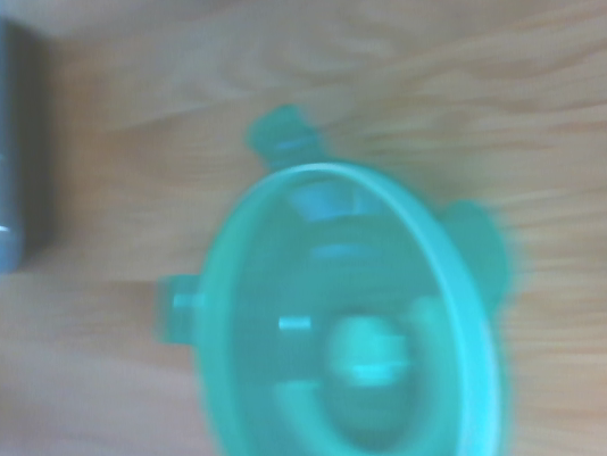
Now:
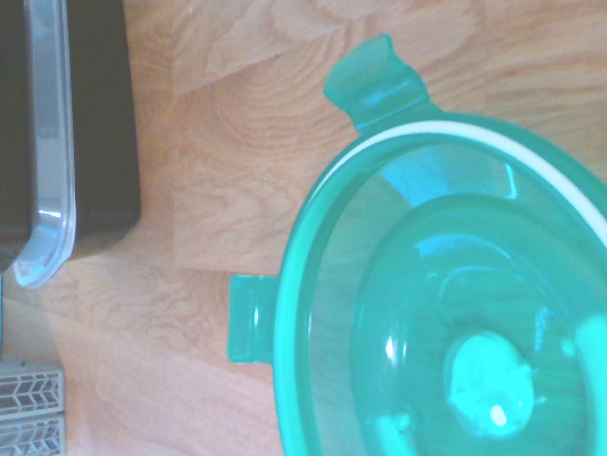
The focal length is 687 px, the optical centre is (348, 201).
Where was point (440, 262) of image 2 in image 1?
[324, 266]
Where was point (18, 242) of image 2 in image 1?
out of view
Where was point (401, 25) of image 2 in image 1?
[301, 97]
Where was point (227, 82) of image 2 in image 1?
[152, 126]
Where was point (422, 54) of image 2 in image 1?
[315, 119]
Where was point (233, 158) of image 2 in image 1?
[154, 188]
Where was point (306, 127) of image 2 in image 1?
[222, 166]
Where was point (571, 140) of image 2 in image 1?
[412, 184]
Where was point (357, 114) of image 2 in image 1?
[270, 156]
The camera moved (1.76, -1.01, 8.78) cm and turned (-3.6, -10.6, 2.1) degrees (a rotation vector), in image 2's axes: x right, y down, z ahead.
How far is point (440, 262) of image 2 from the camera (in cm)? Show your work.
In image 1: (324, 266)
Lens distortion: small
Corrected for the turn = (324, 266) rotated by (3.6, 10.6, -2.1) degrees = (453, 222)
Shift in y = 222 − 262 = -40 px
Pixels from centre = 222 − 201 = 21 px
Depth = (focal length × move down − pixels from centre × move ahead) / shift = (687 × (-1.01) − 21 × 8.78) / (-40) = (-693.87 − 184.38) / (-40) = -878.25 / (-40) = 22.0 cm
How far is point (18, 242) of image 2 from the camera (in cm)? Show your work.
In image 1: out of view, so can't triangulate
Depth ≈ 41.2 cm
